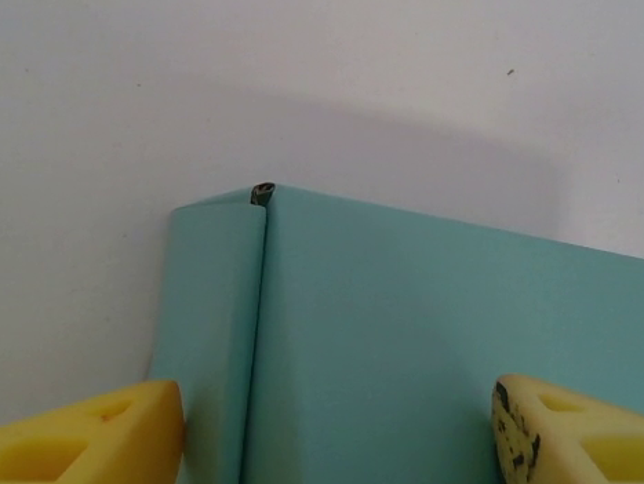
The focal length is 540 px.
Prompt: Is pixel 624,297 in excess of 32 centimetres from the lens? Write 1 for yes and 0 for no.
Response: 0

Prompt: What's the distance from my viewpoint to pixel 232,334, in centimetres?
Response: 8.9

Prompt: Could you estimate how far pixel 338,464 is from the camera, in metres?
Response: 0.079

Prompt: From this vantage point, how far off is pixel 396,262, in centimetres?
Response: 10.4

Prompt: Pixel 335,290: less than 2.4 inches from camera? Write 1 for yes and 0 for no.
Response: 0

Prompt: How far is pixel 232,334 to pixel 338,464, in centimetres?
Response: 2.6

